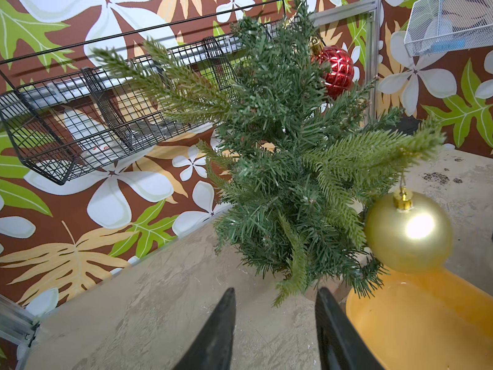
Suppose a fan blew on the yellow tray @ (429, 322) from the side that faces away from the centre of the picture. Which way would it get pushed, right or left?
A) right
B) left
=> B
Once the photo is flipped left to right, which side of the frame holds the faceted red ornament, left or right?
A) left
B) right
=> A
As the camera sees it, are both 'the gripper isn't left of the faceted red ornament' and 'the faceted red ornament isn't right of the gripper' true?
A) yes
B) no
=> B
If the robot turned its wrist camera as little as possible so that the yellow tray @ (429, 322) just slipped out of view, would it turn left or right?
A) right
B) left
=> B
